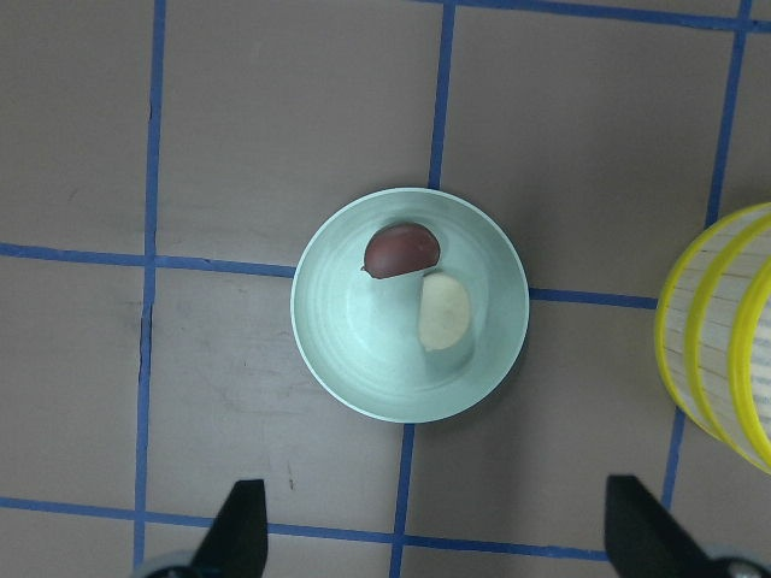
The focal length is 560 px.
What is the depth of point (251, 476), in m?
0.514
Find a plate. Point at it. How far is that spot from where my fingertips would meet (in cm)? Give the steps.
Where the fingertips would meet: at (431, 490), depth ≈ 16.0 cm
Plate: at (354, 319), depth ≈ 49.3 cm
Ahead = object depth − fingertip depth = 49.3 − 16.0 = 33.3 cm
Right of the fingertips ≈ -4.4 cm
Down from the fingertips ≈ -3.0 cm
Total distance = √(ahead² + right² + down²) = √(33.3² + (-4.4)² + (-3.0)²) = 33.7 cm
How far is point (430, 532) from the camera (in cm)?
51.8
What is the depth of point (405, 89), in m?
0.473
